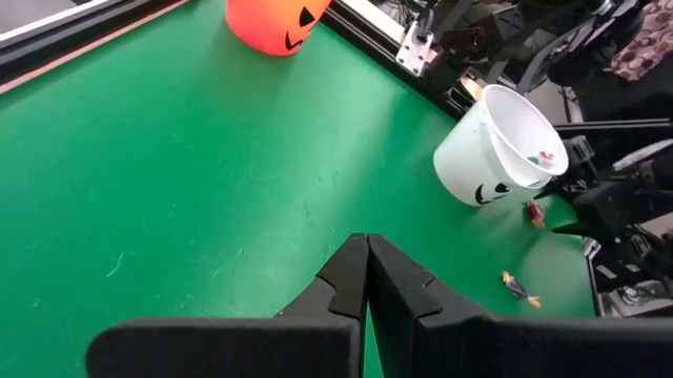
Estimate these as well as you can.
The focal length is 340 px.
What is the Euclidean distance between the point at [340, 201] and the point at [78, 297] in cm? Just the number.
24.4
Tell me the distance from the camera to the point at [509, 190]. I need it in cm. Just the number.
43.3
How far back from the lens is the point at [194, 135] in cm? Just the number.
33.9
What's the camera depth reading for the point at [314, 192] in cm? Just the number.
37.2
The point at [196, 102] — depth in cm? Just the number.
36.1
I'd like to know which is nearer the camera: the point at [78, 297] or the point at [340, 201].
point at [78, 297]
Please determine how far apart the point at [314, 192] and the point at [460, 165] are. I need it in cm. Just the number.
20.9
